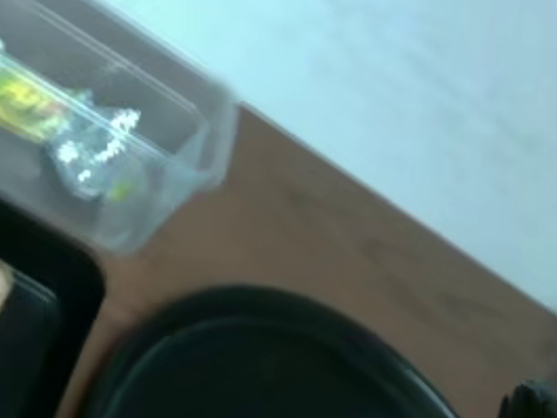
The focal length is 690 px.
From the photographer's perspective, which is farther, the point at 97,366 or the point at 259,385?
the point at 259,385

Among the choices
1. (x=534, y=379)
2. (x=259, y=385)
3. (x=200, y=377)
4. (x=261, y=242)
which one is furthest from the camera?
(x=534, y=379)

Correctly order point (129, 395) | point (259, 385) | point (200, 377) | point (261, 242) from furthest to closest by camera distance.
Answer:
point (261, 242), point (259, 385), point (200, 377), point (129, 395)

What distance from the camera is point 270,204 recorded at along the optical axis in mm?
616

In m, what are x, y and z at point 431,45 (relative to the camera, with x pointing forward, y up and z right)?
(0.663, 0.155, 0.142)

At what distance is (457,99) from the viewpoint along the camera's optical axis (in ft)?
2.286

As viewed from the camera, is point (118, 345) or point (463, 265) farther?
point (463, 265)

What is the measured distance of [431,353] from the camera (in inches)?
24.74

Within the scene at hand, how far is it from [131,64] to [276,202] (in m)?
0.196

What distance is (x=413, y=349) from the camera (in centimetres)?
61.2

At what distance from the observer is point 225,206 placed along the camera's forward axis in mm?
572

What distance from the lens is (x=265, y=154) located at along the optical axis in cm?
66.8

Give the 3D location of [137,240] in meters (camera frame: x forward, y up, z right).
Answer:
(0.456, -0.021, -0.096)

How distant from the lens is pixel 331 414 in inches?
19.29

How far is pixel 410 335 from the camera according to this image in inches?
24.55

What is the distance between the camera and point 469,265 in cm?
78.7

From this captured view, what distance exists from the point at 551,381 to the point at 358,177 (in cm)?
27.7

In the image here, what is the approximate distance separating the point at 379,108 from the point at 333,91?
50mm

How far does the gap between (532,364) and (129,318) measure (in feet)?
1.525

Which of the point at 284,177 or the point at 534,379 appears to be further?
the point at 534,379

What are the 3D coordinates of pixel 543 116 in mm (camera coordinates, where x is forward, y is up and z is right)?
(704, 91, 254)

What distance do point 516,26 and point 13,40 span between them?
1.460ft

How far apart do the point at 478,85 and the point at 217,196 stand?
0.945 ft
